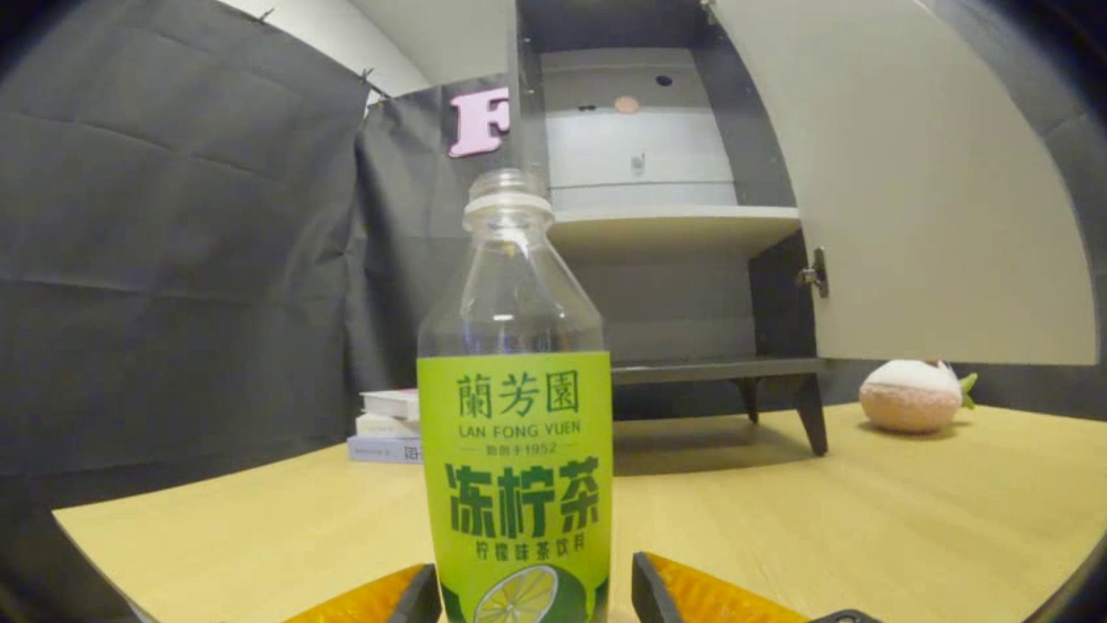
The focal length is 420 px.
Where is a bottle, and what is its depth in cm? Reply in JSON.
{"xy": [515, 460], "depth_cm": 10.9}
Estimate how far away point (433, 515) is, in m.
0.121
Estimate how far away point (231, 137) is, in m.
0.672
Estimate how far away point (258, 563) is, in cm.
23.4
